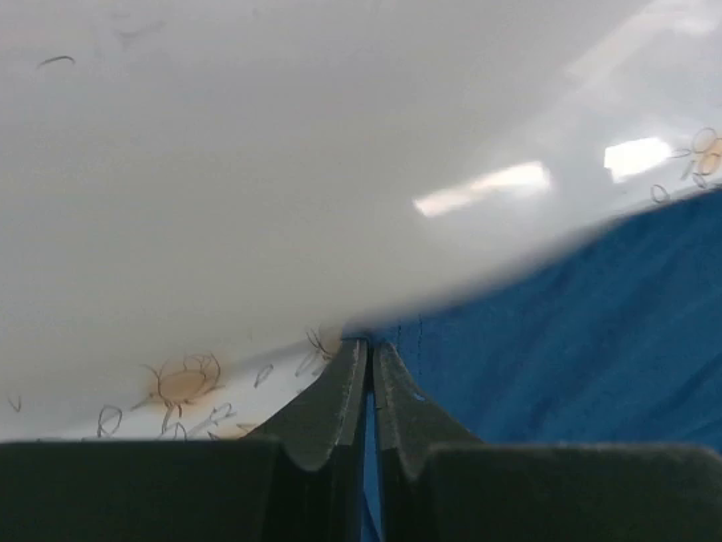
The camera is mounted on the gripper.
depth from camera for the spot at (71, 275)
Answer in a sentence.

Measured from the camera, the spot at (71, 275) is 0.128 m away.

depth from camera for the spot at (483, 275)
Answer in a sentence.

Measured from the camera, the spot at (483, 275) is 0.167 m away.

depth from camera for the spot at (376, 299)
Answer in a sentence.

Measured from the camera, the spot at (376, 299) is 0.158 m away.

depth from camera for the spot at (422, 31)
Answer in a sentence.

Measured from the camera, the spot at (422, 31) is 0.130 m away.

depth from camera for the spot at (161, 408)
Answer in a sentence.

Measured from the camera, the spot at (161, 408) is 0.151 m away.

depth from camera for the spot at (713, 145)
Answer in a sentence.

Measured from the camera, the spot at (713, 145) is 0.175 m away.

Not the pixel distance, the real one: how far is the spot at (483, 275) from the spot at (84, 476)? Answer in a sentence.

A string stretched from the spot at (483, 275) to the spot at (84, 476) would measure 0.147 m.

